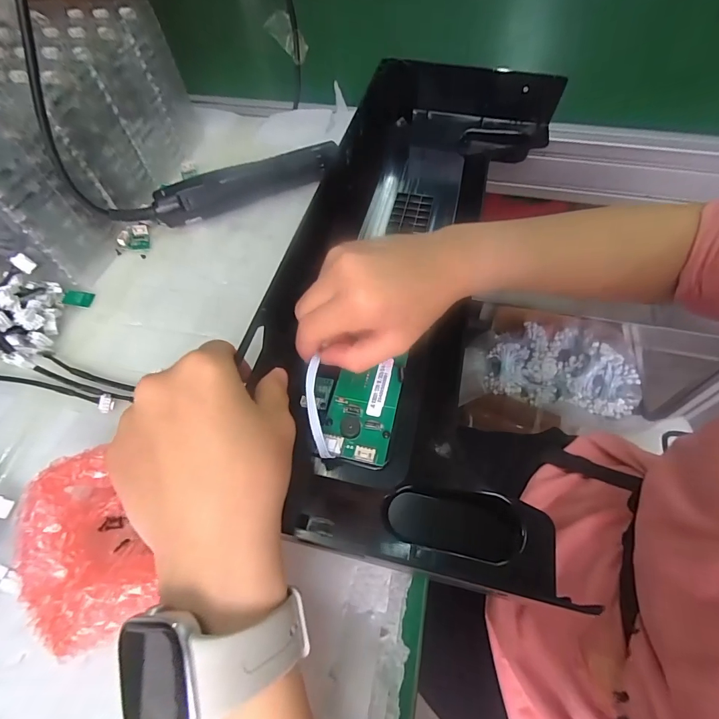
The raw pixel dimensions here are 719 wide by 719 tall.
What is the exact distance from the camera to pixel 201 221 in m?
0.41

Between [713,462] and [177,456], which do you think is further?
[713,462]

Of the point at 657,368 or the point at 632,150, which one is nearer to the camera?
the point at 632,150

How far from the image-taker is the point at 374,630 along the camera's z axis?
0.22 meters

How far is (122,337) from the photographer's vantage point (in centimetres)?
33.8

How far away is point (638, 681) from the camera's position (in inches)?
9.05

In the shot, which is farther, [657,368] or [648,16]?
[657,368]

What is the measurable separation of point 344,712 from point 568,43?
3.773 feet

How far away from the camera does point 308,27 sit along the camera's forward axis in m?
1.10

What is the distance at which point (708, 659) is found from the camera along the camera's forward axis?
0.20 metres

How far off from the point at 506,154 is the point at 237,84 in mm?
1089

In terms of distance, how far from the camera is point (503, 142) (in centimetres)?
46.7

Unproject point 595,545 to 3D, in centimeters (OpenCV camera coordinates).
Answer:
(19.2, 15.1, 32.3)

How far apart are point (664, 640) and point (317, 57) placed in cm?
147.0

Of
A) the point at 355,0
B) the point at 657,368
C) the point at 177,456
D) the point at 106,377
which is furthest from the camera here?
the point at 657,368

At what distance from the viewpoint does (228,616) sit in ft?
0.46

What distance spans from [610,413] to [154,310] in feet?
2.93

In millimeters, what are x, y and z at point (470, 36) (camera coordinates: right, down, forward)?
(288, -839, 1034)

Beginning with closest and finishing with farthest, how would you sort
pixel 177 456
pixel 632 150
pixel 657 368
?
pixel 177 456
pixel 632 150
pixel 657 368

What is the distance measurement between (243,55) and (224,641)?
141.6cm

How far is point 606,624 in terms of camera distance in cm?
28.9

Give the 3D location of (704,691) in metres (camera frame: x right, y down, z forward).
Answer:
(0.167, 0.160, 0.192)

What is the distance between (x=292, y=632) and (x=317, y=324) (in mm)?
156
